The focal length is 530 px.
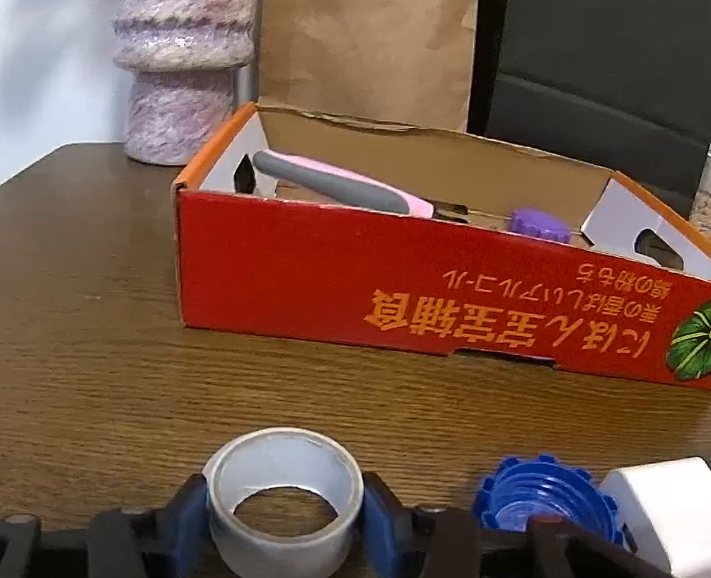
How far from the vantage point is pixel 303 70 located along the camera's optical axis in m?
0.475

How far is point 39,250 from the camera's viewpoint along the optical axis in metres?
0.292

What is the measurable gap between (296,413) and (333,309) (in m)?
0.054

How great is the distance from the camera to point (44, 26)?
47.5 cm

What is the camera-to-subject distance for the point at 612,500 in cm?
15.2

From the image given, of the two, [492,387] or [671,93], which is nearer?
[492,387]

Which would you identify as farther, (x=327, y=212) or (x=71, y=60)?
(x=71, y=60)

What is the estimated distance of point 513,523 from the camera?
0.150m

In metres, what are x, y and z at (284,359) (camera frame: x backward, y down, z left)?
(-0.234, 0.031, 0.032)

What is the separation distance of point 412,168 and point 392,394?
258mm

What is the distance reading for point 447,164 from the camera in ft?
1.422

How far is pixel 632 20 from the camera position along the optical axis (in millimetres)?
403

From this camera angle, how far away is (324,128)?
41.6 centimetres

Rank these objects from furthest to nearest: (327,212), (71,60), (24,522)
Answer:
1. (71,60)
2. (327,212)
3. (24,522)

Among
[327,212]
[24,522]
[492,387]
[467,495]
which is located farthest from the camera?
[492,387]

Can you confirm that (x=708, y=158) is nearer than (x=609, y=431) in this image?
No

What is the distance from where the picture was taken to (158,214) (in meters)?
0.356

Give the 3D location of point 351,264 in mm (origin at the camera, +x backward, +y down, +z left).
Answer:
(-225, -10, 1)

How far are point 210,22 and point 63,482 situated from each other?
383 millimetres

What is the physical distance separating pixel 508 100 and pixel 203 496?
427 millimetres

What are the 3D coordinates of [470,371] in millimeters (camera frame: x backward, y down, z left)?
(-248, 38, -55)

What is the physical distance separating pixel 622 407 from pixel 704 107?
38.4 centimetres

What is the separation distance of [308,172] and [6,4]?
486mm
